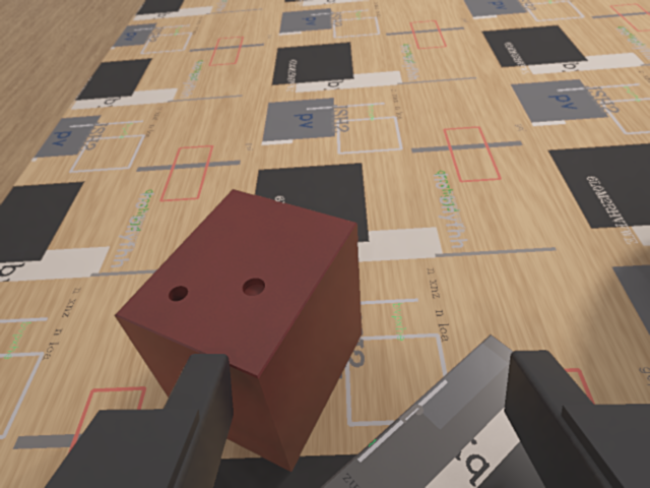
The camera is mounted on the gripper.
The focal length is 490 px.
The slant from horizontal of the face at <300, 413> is 90°.
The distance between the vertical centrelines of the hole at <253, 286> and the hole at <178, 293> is 2.3 cm.
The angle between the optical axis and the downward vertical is 45°.
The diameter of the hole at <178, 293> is 0.6 cm.
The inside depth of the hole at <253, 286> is 0.3 cm.
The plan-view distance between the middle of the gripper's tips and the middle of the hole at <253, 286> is 4.4 cm.
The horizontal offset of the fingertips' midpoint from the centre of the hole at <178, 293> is 6.3 cm.
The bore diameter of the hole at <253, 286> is 0.7 cm.
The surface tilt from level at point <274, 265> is 0°.
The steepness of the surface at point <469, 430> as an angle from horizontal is 0°.
